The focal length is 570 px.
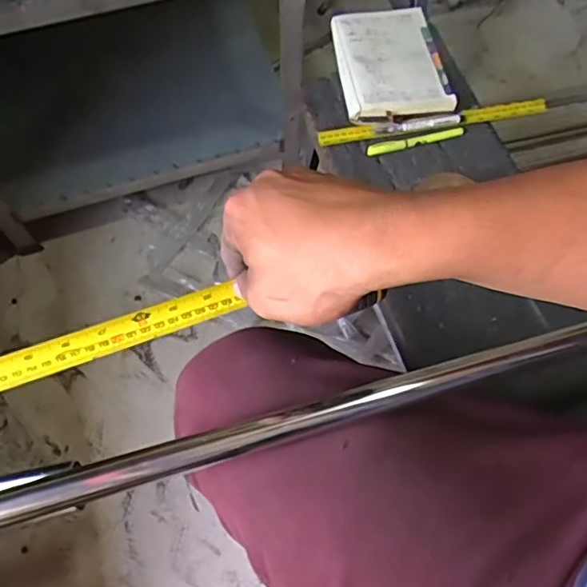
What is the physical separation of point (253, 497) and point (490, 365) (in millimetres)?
202

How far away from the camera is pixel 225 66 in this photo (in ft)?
3.836

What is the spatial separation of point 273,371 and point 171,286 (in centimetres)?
75.6

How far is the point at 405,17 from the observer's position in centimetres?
86.4

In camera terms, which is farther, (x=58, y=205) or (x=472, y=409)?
(x=58, y=205)

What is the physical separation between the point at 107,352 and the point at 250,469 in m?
0.131

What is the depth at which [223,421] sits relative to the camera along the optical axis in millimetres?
425

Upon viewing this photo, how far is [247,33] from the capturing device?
1.154 metres

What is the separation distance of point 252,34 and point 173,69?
178mm

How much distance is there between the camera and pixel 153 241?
1.186 meters

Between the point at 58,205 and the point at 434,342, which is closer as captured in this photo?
the point at 434,342

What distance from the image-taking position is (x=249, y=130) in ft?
4.016

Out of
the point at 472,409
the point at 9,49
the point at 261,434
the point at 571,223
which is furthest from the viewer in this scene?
the point at 9,49

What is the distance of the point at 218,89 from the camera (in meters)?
1.186

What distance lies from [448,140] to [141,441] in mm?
738

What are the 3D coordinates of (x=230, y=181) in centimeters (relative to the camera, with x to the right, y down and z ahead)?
(-13.8, -24.5, 125.3)

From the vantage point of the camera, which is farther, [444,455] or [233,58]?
[233,58]

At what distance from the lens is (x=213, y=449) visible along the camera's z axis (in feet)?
1.319

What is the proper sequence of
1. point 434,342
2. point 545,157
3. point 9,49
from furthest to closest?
point 545,157, point 9,49, point 434,342

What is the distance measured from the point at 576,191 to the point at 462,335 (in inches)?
15.54

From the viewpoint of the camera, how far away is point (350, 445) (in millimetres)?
418

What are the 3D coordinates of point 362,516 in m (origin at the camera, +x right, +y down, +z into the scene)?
(0.048, 0.155, 0.398)

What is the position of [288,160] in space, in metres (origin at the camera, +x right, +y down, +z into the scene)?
(-0.011, -0.277, 1.187)
